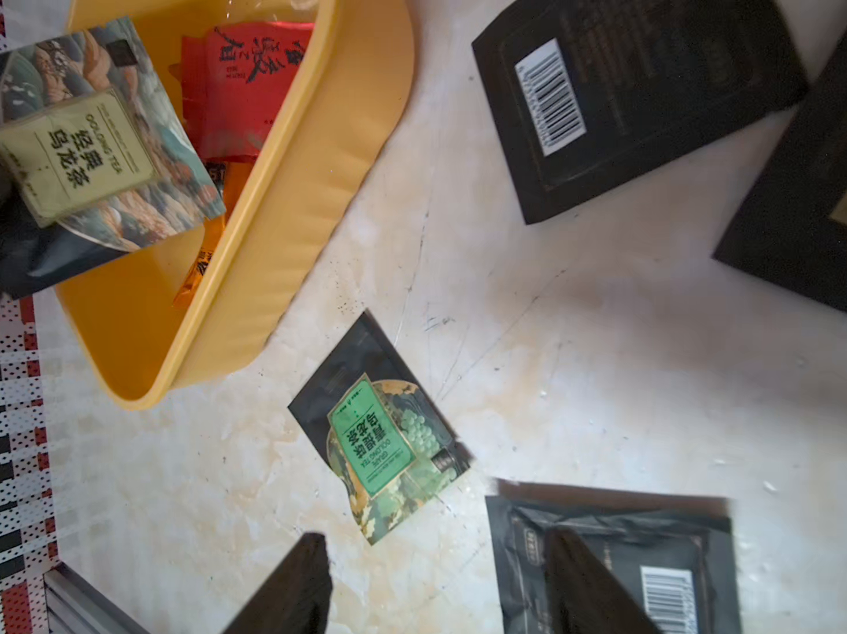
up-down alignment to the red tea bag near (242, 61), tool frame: up by 117 millimeters
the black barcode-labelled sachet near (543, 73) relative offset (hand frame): right by 42 millimeters / up by 108 millimeters / forward by 117 millimeters
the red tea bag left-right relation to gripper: left
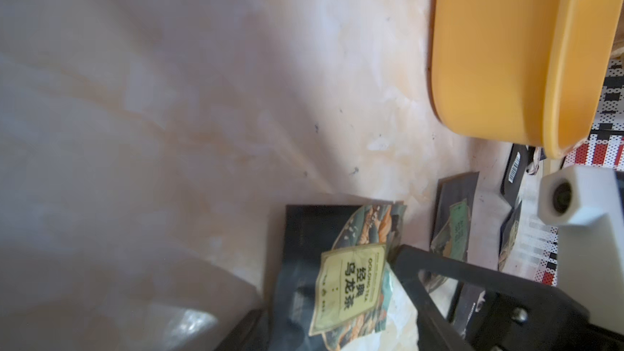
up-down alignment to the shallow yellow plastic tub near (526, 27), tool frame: up by 97 millimeters
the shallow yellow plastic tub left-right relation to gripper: right
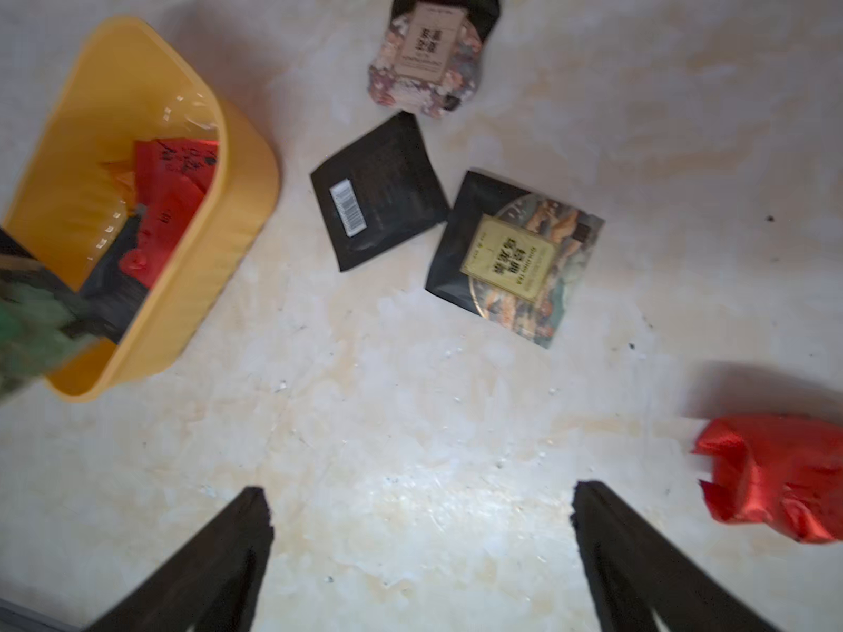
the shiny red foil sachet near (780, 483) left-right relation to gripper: right
